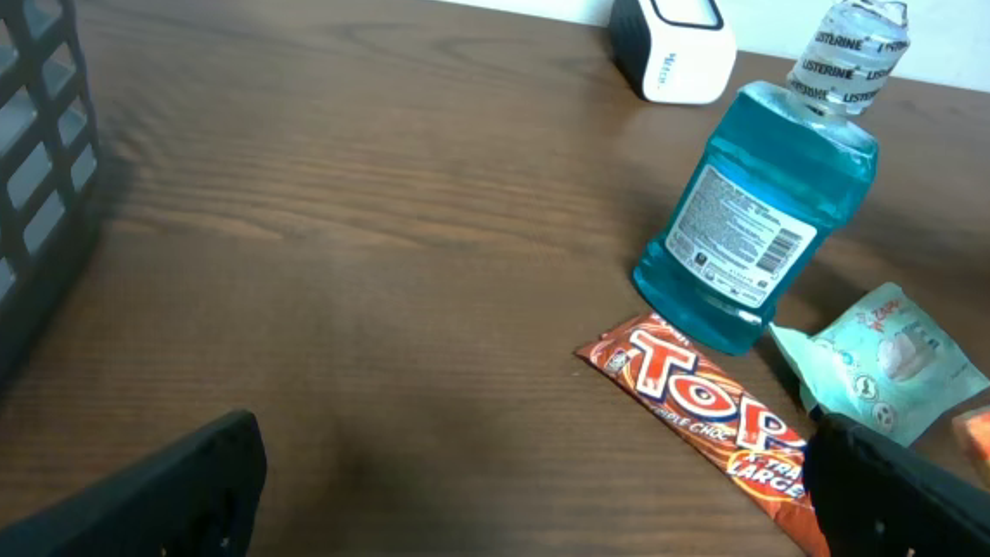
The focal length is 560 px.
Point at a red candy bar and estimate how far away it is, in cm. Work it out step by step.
Location: (641, 355)
Opposite edges: (703, 451), (751, 396)
Apparent size = sqrt((751 - 703)**2 + (451 - 396)**2) = 73 px
Actual size ~ 3.4 cm
Distance from the camera = focal length * actual size / apparent size = 560 * 3.4 / 73 = 26.1 cm
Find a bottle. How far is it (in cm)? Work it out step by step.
Location: (788, 168)
Opposite edges: (720, 121), (856, 207)
Apparent size = sqrt((856 - 720)**2 + (207 - 121)**2) = 161 px
Actual size ~ 6.8 cm
Distance from the camera = focal length * actual size / apparent size = 560 * 6.8 / 161 = 23.7 cm
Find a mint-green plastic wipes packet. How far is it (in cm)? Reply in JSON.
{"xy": [883, 367], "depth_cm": 28.9}
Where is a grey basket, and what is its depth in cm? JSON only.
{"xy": [37, 156], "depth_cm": 20.1}
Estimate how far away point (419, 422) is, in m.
0.241
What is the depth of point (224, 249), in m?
0.282
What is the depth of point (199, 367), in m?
0.236
